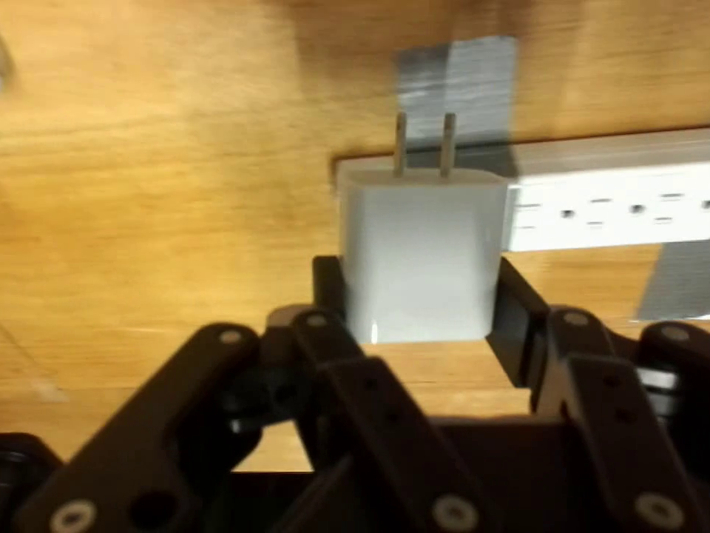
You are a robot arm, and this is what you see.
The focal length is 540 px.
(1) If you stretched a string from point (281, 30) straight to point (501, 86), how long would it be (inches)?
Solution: 3.7 inches
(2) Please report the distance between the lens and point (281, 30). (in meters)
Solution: 0.215 meters
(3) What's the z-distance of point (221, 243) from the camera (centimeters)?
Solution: 29.8 centimeters
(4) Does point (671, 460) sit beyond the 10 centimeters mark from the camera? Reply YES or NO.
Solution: NO
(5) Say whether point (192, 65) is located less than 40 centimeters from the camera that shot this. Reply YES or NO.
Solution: YES
